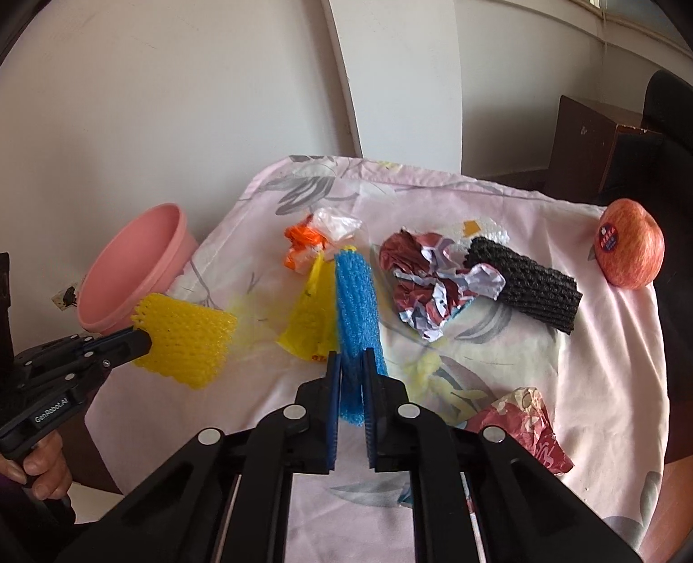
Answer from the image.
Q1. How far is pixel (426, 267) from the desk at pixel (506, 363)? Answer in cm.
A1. Estimated: 9.0 cm.

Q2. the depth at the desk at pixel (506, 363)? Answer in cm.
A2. Approximately 16.4 cm.

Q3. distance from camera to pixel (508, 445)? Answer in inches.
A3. Looks like 2.2 in.

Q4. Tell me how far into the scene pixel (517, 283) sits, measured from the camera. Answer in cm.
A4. Somewhere near 16.2 cm.

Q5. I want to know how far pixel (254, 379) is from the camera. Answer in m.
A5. 0.191 m or so.

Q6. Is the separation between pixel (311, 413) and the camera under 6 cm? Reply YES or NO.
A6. NO

